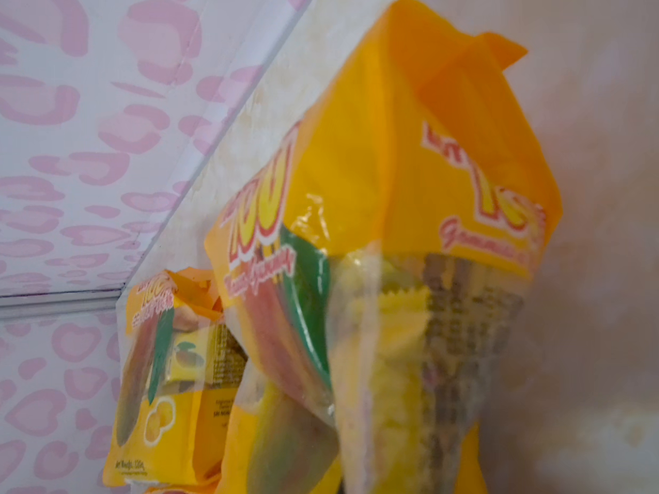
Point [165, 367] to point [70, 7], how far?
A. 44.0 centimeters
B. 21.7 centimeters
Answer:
B
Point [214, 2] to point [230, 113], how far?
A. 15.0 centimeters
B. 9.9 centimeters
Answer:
B
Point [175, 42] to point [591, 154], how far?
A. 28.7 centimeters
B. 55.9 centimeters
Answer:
A
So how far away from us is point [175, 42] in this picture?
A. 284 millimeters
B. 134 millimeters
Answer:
A
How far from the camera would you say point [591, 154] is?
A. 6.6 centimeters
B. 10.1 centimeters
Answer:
B
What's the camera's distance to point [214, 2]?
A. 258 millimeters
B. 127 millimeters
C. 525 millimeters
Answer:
A
